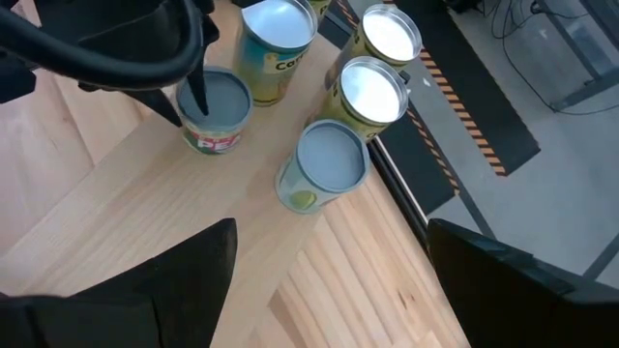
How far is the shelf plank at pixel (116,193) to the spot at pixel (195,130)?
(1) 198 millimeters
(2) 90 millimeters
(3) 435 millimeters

2

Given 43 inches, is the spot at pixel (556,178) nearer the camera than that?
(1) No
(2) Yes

1

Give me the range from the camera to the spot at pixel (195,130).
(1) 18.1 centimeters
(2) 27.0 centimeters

2

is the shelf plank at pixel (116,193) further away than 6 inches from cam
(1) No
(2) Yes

2

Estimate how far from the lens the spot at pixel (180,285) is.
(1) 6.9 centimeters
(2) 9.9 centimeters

1

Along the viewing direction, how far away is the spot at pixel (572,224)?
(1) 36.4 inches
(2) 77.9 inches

2

